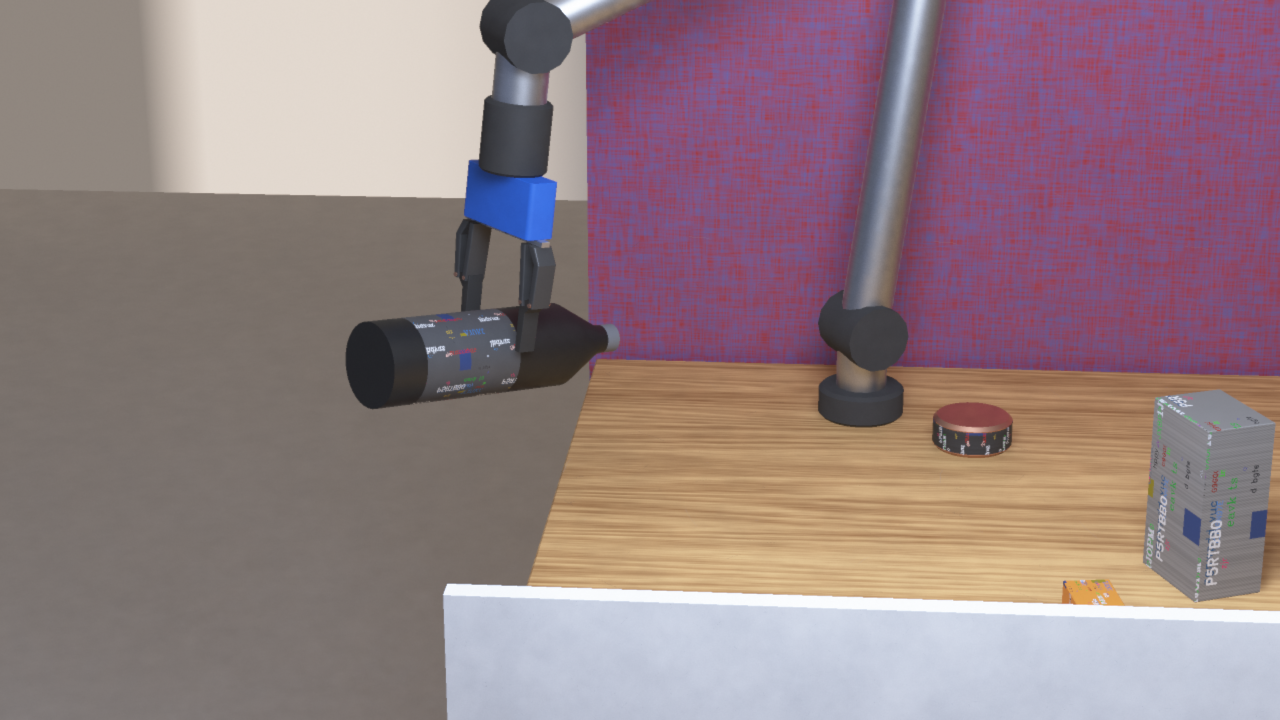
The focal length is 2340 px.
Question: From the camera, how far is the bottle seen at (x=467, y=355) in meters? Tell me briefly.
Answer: It's about 2.4 meters away.

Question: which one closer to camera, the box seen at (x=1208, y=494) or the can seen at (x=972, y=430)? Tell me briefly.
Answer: The box is closer.

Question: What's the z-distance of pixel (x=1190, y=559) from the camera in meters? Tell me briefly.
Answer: Roughly 2.1 meters from the viewpoint.

